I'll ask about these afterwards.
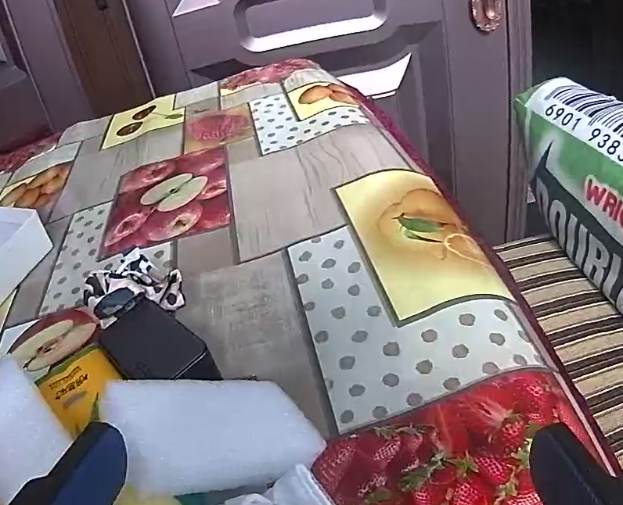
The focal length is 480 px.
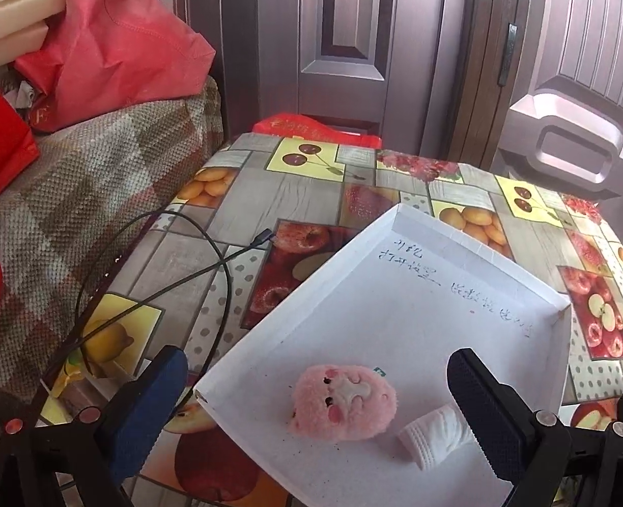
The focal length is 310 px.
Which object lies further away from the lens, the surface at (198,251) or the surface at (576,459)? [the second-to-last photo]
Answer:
the surface at (198,251)
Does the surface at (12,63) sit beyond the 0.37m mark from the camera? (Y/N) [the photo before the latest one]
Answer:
Y
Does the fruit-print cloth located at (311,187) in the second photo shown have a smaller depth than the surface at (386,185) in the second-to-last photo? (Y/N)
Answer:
N
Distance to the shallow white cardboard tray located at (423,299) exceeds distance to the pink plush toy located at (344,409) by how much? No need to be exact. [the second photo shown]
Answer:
0.12m
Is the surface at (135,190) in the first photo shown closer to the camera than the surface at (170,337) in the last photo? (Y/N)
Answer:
N
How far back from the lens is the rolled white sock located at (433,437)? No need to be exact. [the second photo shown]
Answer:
0.18m
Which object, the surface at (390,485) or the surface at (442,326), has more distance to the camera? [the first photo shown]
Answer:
the surface at (442,326)
